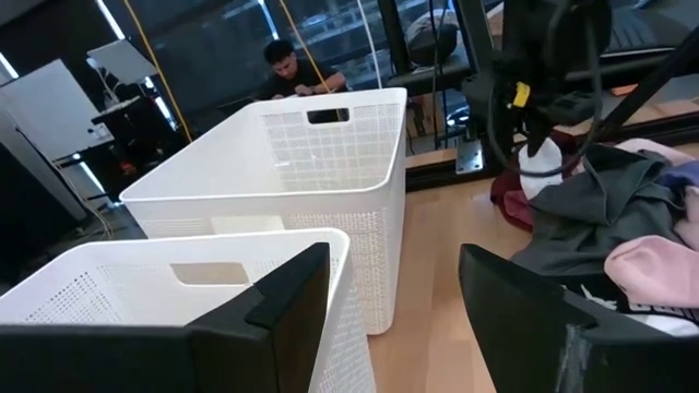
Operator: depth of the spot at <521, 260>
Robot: It's about 0.40 meters away.
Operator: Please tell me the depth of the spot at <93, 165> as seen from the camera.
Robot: Maybe 3.45 meters.
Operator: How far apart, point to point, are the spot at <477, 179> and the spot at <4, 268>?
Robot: Just about 3.97 meters.
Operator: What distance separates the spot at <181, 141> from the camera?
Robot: I'd say 2.14 meters.
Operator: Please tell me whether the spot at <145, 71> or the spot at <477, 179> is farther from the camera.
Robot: It's the spot at <145, 71>.
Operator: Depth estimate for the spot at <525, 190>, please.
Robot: Its depth is about 0.49 meters.
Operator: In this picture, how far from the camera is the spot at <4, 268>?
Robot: It's roughly 2.97 meters from the lens.
